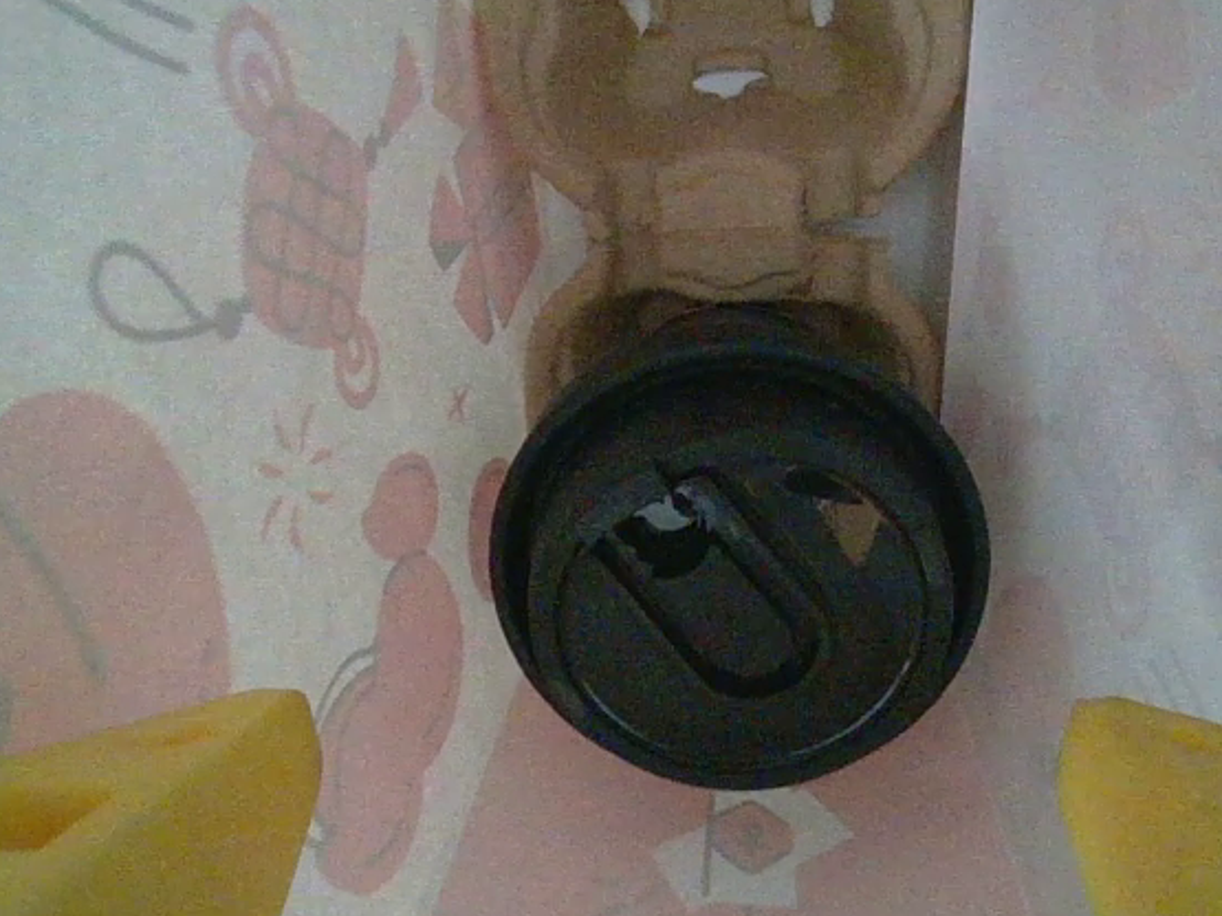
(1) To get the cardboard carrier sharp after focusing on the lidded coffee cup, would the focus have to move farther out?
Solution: yes
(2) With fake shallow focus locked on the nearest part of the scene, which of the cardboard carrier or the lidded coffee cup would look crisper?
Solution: the lidded coffee cup
